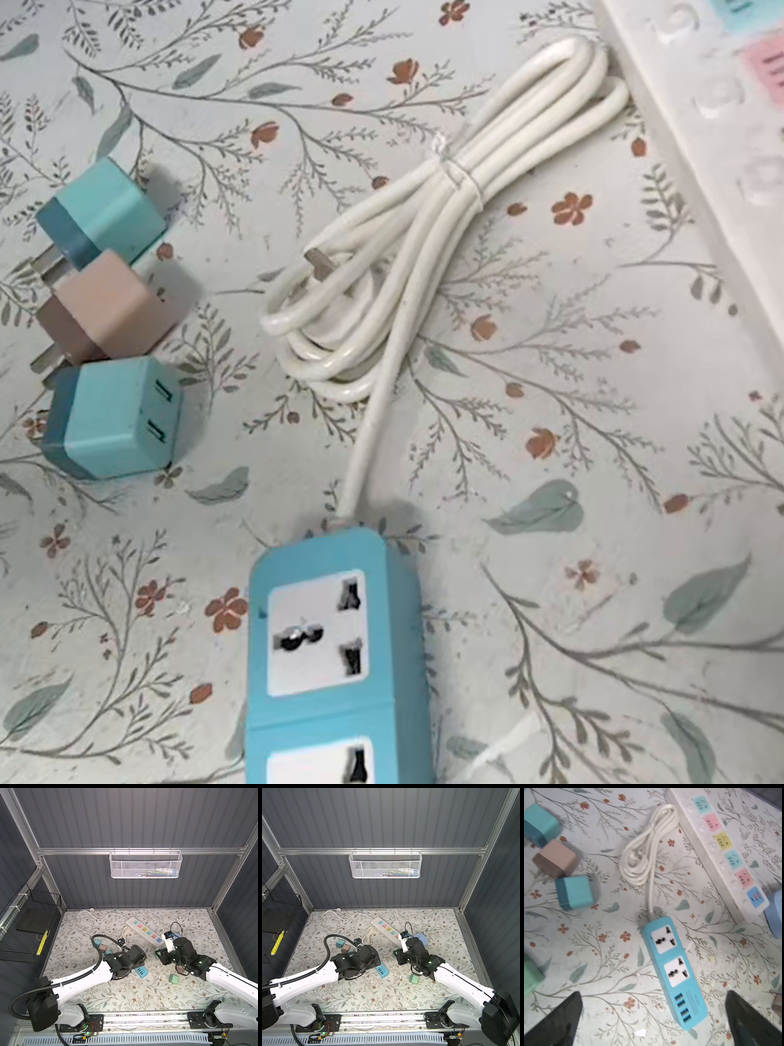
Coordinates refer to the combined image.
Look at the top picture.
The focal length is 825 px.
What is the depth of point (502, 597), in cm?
27.7
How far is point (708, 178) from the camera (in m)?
0.284
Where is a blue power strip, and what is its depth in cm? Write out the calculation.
Location: (339, 709)
Edge pixels: (245, 778), (434, 782)
Span in pixels = √((434 - 245)² + (782 - 778)²) = 189 px
True span ≈ 5.6 cm
Distance = focal length × true span / span in pixels = 825 × 5.6 / 189 = 24.4 cm
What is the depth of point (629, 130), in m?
0.342
